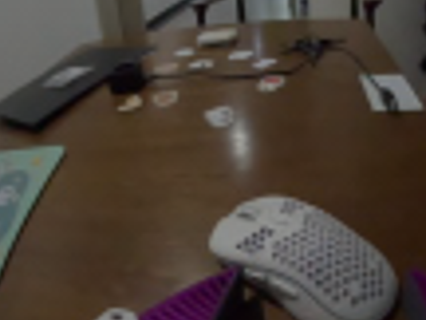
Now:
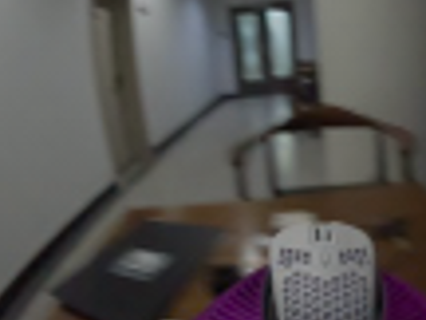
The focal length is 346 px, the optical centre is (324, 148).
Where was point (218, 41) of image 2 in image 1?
out of view
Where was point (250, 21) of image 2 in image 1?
out of view
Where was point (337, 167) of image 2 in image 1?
hidden
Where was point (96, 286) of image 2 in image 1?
[24, 97]
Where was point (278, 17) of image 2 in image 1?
out of view
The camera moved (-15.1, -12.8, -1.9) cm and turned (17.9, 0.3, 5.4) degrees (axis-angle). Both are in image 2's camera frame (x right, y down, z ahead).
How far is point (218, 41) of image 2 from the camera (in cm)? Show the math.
In image 1: out of view, so can't triangulate
Estimated depth ≈ 642.2 cm
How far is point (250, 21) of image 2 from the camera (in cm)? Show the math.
In image 1: out of view, so can't triangulate
Estimated depth ≈ 636.2 cm
